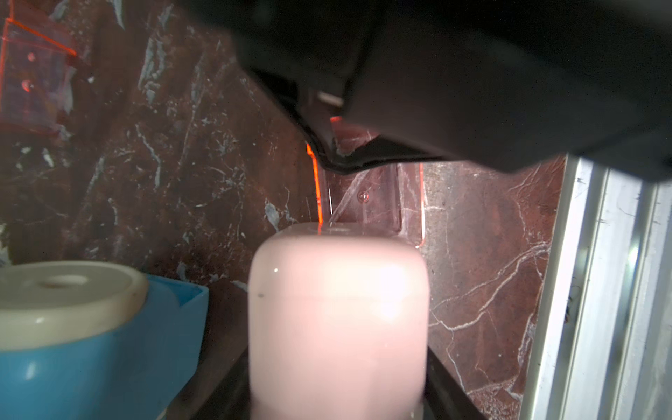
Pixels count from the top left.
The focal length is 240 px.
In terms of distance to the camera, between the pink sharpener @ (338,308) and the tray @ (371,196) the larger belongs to the tray.
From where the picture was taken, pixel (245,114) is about 5.6 in away.
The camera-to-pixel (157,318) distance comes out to 3.8 in.
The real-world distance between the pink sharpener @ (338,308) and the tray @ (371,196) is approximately 3.5 in.
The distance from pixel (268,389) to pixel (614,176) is 8.3 in.
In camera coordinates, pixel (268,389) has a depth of 2.5 in.
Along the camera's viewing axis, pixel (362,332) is 2.4 in out.
